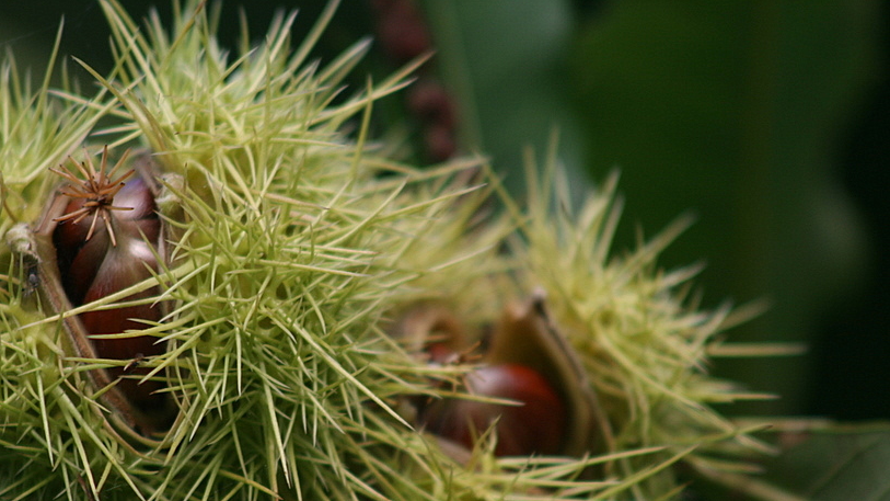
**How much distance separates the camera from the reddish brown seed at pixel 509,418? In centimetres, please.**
18.6

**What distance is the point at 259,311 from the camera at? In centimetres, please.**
14.9

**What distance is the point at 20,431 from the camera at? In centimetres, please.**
14.8

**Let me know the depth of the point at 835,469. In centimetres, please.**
20.5

